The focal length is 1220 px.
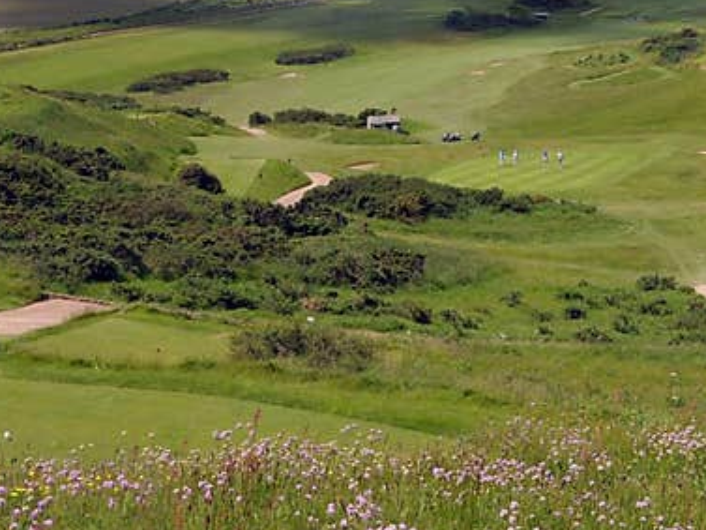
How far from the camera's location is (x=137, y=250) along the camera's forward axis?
131 feet

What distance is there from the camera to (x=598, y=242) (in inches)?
1953

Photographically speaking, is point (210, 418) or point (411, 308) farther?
point (411, 308)

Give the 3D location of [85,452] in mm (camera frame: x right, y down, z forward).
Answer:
(-3162, 2204, 15251)

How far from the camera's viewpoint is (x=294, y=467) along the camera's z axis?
11.1 m

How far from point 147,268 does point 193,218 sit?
30.7 ft

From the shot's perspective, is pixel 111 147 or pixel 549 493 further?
pixel 111 147

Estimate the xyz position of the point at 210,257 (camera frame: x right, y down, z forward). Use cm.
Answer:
(-460, -28, 4072)

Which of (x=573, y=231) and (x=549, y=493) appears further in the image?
(x=573, y=231)

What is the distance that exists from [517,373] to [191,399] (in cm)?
901

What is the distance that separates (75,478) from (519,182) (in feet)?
173

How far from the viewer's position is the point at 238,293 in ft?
120

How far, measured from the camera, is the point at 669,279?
142 feet

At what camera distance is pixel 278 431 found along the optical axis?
17.0m

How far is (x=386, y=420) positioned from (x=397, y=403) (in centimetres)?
153

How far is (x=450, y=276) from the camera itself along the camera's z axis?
1656 inches

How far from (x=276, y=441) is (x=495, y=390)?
1034 cm

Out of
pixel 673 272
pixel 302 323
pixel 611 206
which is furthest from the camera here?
pixel 611 206

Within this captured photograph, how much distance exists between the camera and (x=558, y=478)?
11.2m

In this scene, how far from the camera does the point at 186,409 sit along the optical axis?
18737 millimetres

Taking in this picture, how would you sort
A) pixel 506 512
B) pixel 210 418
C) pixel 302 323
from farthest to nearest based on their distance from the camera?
pixel 302 323 → pixel 210 418 → pixel 506 512

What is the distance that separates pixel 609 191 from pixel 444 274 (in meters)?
20.2

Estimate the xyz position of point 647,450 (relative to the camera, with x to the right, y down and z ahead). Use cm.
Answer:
(312, 196, 1294)
